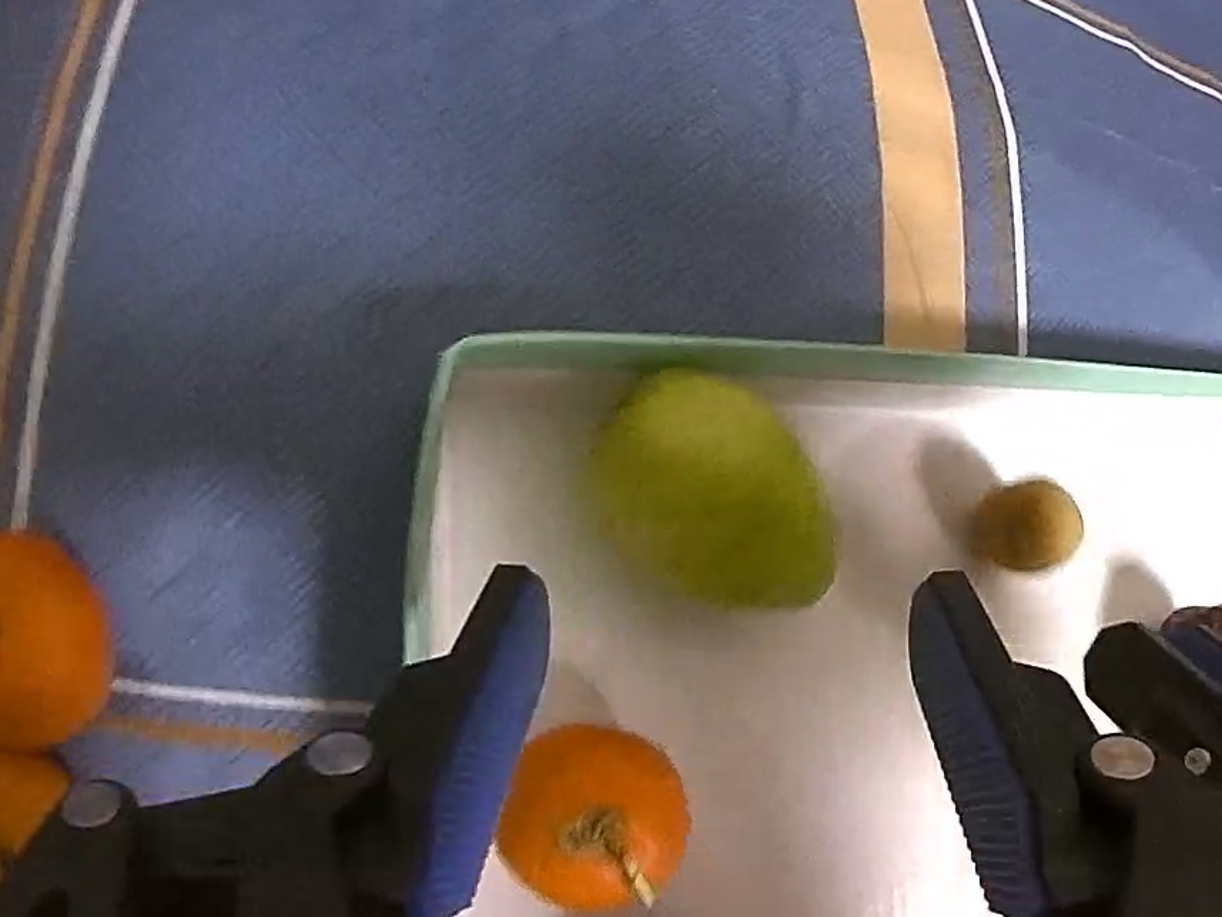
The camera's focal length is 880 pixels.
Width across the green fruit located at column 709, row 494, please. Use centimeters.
3.6
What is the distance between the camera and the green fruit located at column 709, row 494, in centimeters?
14.9
